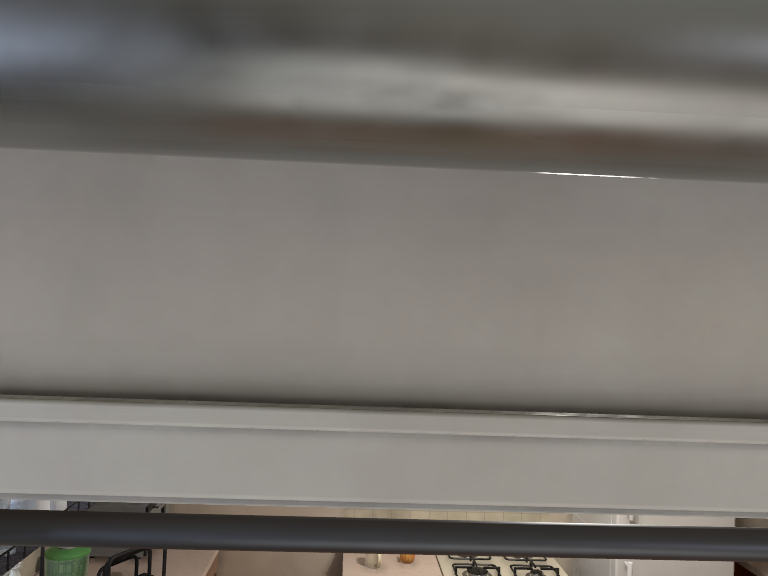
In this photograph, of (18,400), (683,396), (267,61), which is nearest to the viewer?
(267,61)

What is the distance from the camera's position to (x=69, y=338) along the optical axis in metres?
0.434

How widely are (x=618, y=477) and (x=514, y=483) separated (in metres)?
0.067

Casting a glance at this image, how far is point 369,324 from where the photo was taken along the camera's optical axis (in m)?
0.444

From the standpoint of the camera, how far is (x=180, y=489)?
16.59 inches

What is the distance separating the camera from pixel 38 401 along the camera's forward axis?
414 millimetres

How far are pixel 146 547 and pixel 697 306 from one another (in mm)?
505

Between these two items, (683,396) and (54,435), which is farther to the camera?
(683,396)

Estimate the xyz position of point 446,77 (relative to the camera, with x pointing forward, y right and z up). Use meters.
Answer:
(0.283, 0.026, 0.087)

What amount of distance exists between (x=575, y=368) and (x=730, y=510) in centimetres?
13.2

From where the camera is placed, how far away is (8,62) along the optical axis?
10.88 inches

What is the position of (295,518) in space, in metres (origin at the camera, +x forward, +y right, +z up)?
(0.632, -0.082, -0.213)

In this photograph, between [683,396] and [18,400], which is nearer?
[18,400]

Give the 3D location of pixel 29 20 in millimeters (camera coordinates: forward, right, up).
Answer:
(269, -139, 105)

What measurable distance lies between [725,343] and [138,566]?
9.958 ft

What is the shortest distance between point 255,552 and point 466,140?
12.072ft

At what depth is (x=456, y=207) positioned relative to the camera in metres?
0.449

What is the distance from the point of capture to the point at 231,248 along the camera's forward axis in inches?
17.36

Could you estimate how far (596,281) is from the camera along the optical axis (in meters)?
0.452

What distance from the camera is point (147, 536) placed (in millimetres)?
613

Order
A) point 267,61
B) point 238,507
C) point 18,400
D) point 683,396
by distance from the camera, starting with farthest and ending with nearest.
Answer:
point 238,507 > point 683,396 > point 18,400 > point 267,61

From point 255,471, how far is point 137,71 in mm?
249

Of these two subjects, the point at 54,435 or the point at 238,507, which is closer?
the point at 54,435
